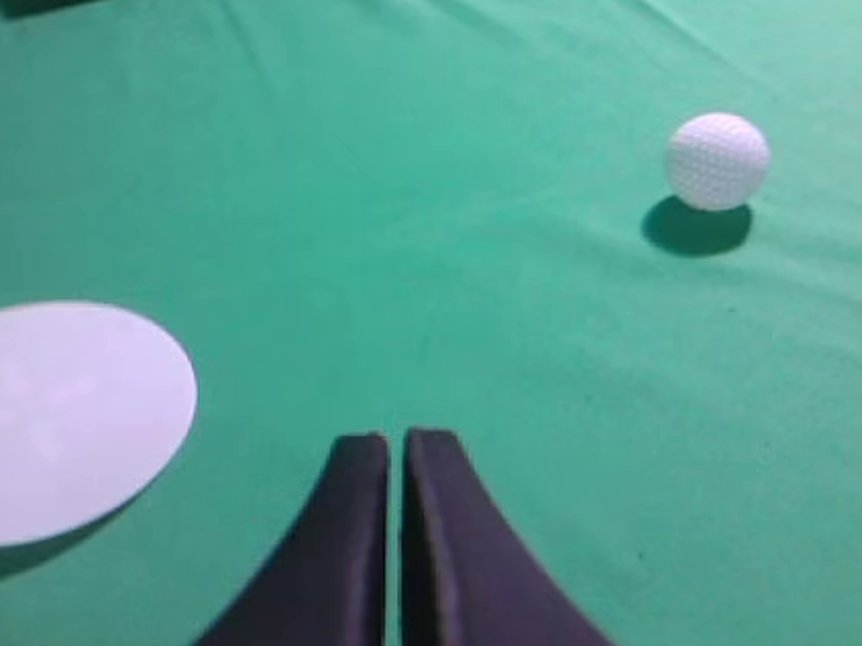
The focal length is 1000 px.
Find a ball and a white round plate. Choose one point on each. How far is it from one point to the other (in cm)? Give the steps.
Ball: pixel (718, 155), depth: about 40.2 cm
White round plate: pixel (35, 416), depth: about 37.0 cm
Difference in the image plane: about 28.0 cm
Depth difference = 40.2 - 37.0 = 3.2 cm
Distance = sqrt(difference in the image plane^2 + depth difference^2) = sqrt(28.0^2 + 3.2^2) = 28.2 cm
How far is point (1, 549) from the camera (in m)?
0.331
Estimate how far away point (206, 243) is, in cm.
45.6
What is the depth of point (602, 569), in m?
0.298
